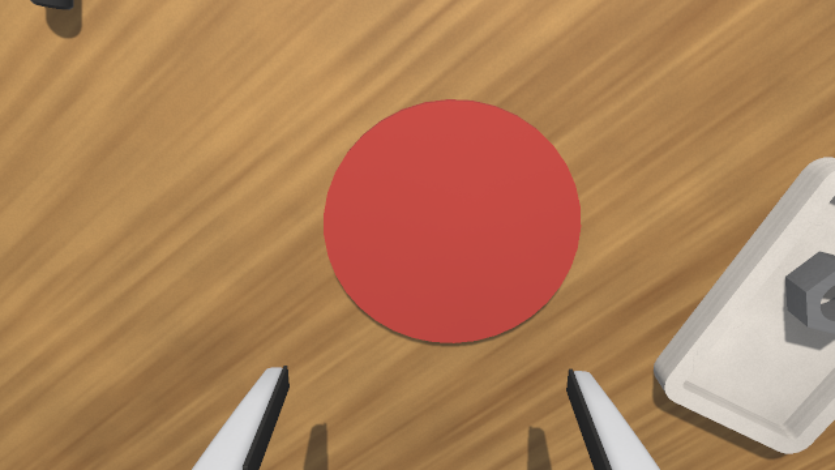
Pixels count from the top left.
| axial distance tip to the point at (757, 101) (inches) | 2.6 |
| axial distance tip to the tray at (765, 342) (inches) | 2.4 |
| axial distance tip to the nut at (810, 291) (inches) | 1.9 |
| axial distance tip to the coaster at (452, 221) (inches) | 2.4 |
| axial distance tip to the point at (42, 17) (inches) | 2.6 |
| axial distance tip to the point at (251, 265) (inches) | 2.6 |
